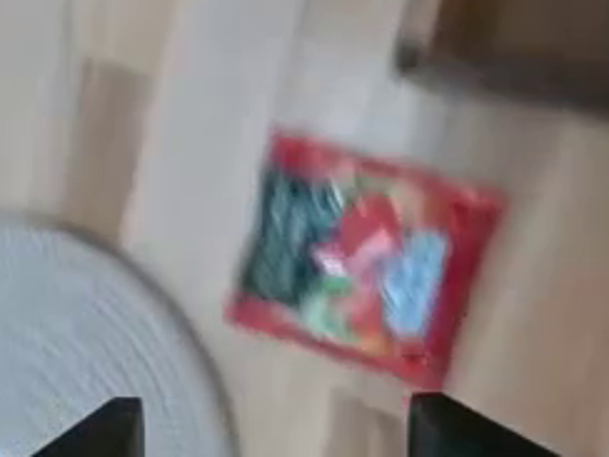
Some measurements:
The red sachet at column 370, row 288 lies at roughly 10.1 in from the camera.
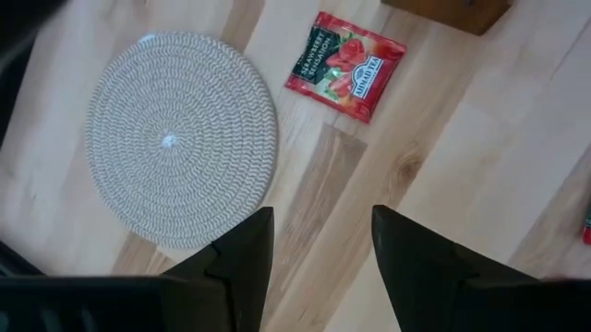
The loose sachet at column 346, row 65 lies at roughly 9.2 in from the camera.
